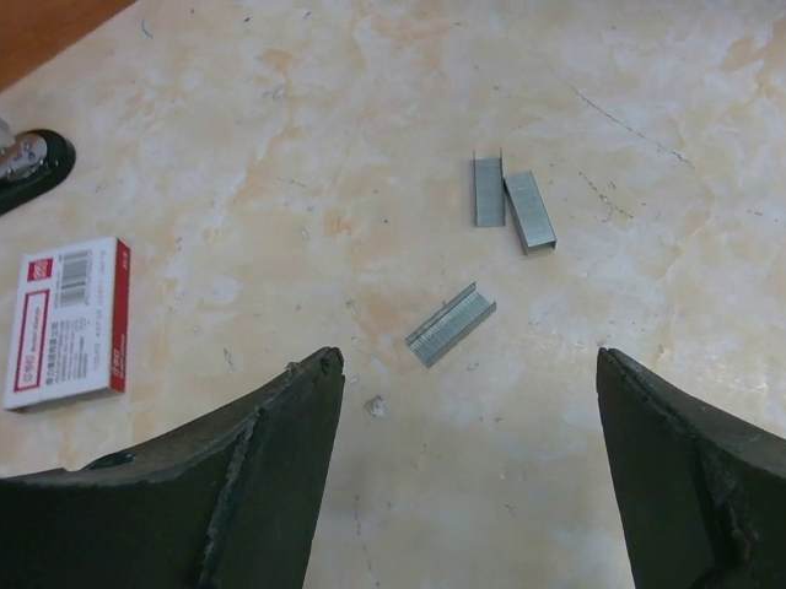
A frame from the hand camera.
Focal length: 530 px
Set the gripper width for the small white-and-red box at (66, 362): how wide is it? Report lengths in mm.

Side to side, the width of the small white-and-red box at (66, 362) is about 43 millimetres.

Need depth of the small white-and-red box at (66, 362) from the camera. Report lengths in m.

The estimated depth of the small white-and-red box at (66, 362) from the camera is 0.203 metres.

